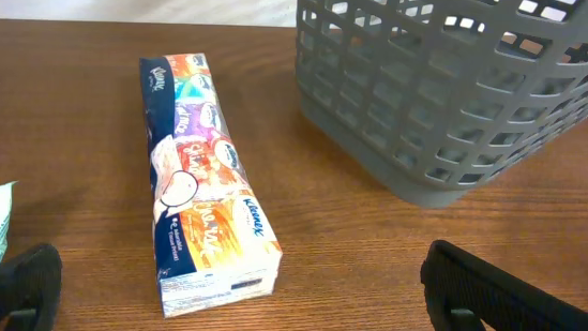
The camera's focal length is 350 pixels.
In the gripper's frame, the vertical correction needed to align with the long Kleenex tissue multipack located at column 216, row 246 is 7.6 centimeters down.
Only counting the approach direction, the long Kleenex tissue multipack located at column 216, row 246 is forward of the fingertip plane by 8.7 centimeters.
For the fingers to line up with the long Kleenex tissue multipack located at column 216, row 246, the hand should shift 2.2 centimeters to the left.
